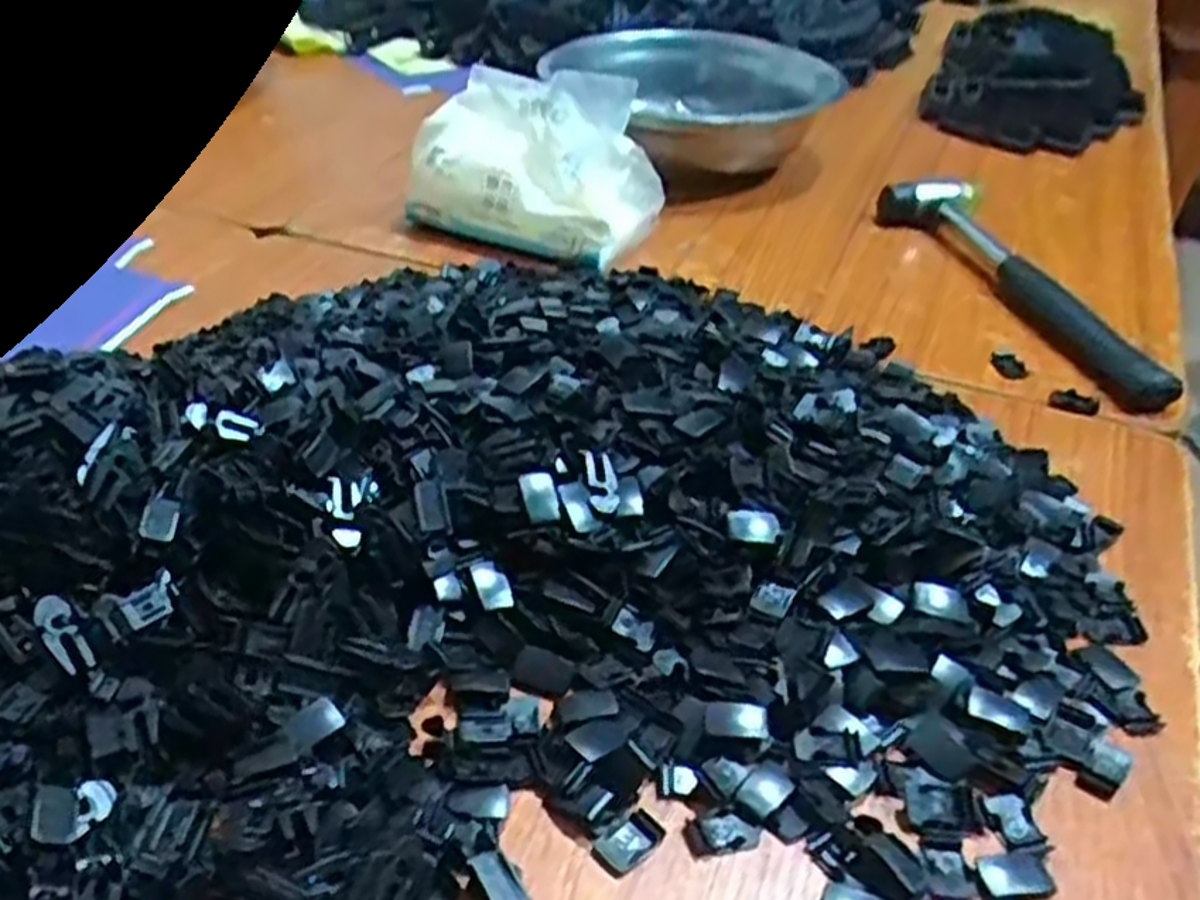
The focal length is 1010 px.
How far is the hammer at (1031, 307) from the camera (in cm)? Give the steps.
Edge pixels: (895, 183), (1181, 398)
Physical size across the view: about 18.8 cm
Size in pixels = sqrt((1181 - 895)^2 + (398 - 183)^2) = 358 px
Distance from the camera = focal length * physical size / size in pixels = 1010 * 18.8 / 358 = 53.0 cm
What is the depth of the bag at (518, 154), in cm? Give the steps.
Edge pixels: (406, 193), (665, 193)
Physical size across the view: about 15.0 cm
Size in pixels = 665 - 406 = 259 px
Distance from the camera = focal length * physical size / size in pixels = 1010 * 15.0 / 259 = 58.5 cm
